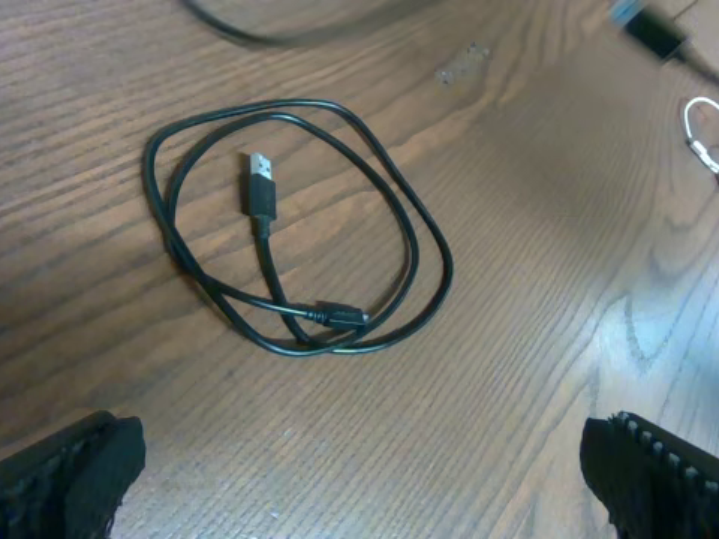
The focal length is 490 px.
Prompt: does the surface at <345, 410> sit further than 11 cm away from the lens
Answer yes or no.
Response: Yes

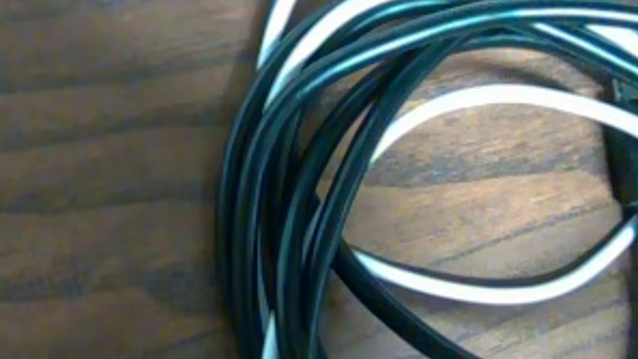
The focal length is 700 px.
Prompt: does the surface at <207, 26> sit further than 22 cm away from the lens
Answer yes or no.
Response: No

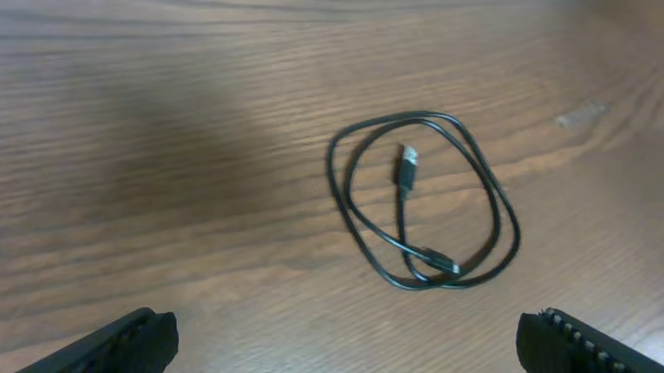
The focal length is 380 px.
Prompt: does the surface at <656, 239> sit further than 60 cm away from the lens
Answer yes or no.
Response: No

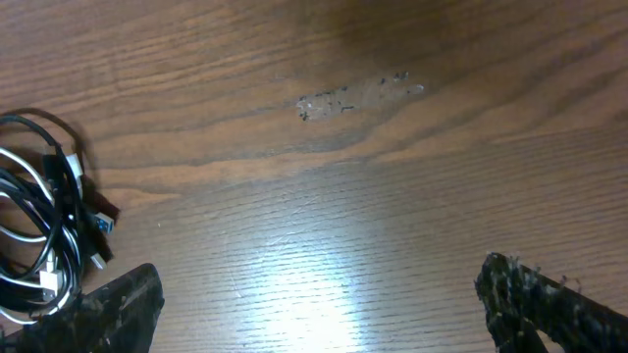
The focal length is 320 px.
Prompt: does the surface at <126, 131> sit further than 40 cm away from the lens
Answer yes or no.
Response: No

